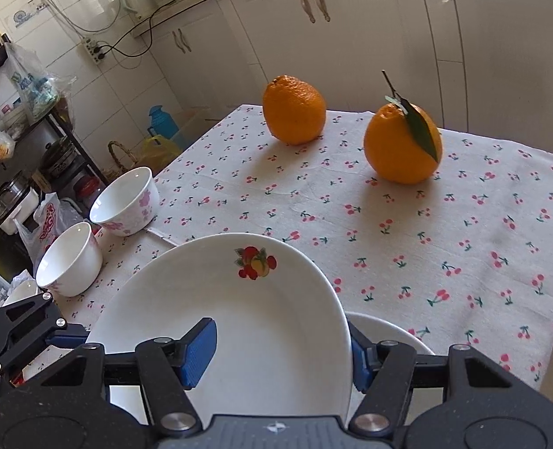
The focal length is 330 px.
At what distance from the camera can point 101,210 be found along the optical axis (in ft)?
1.41

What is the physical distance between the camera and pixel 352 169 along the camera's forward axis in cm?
36.1

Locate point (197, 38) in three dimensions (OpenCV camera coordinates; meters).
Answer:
(-0.377, -0.903, 1.366)

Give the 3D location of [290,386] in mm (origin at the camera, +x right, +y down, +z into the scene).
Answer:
(6, 70, 130)

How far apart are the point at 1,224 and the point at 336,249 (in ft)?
4.90

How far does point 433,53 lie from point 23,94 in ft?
5.00

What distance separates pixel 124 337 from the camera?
172 mm

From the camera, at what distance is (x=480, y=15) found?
1.928 feet

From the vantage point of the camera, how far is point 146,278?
18.6 centimetres

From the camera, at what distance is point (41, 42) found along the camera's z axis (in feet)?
3.96

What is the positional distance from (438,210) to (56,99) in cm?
141.7

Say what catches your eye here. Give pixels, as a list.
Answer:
- cluttered shelf rack (1, 125)

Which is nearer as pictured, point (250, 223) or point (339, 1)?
point (250, 223)

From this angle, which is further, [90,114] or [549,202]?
[90,114]

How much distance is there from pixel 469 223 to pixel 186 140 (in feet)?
5.55

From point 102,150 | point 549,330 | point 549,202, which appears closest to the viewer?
point 549,330

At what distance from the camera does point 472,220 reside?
0.847 feet

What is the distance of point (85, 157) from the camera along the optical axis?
133.5 centimetres
